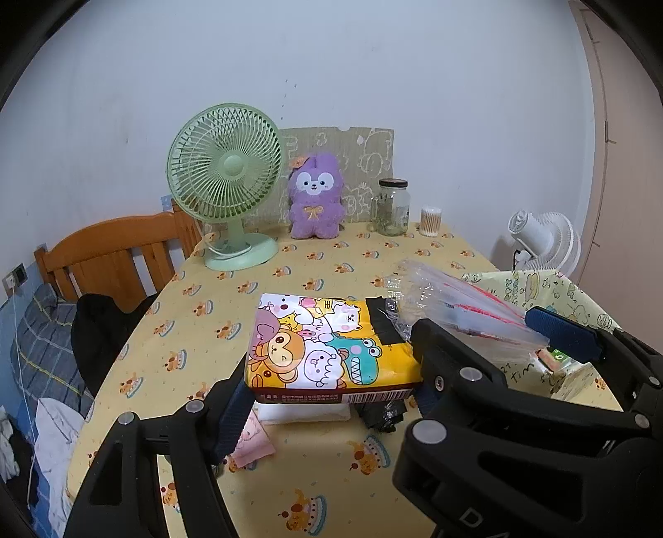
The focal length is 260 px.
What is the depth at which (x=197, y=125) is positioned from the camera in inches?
11.89

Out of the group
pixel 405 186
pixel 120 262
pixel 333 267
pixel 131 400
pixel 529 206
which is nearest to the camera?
pixel 131 400

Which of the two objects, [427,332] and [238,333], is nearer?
[427,332]

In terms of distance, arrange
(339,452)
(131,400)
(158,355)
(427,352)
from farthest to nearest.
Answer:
1. (158,355)
2. (131,400)
3. (339,452)
4. (427,352)

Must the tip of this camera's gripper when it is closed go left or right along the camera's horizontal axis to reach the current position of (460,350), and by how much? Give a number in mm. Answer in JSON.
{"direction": "right", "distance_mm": 44}

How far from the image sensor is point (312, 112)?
553 mm

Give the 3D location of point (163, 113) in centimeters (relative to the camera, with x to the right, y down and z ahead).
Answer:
(-48.4, -50.0, 46.8)

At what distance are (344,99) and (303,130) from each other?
14.3cm

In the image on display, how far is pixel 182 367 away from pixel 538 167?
118.7cm

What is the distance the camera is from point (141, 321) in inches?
13.77

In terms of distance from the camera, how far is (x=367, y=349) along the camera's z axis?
106mm

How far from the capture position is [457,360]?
0.08m

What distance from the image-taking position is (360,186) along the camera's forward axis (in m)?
0.68

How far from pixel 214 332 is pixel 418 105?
2.452 feet

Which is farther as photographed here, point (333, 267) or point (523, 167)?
point (523, 167)

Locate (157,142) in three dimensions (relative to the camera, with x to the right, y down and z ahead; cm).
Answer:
(-50.8, -42.5, 50.9)

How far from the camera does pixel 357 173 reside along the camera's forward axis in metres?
0.66

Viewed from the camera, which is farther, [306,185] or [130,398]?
[306,185]

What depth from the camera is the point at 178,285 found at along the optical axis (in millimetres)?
447

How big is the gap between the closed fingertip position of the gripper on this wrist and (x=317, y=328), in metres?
0.03

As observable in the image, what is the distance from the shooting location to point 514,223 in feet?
2.15

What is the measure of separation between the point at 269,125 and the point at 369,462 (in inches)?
19.98

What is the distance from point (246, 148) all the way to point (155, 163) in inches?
16.93

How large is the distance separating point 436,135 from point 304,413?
0.76 metres

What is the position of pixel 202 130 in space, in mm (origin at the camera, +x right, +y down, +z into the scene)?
(-214, -258, 312)

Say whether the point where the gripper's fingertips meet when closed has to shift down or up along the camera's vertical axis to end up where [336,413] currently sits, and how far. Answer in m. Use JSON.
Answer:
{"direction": "down", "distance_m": 0.080}

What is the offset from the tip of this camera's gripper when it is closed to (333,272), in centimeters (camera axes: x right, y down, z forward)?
(-0.1, -6.6, 34.3)
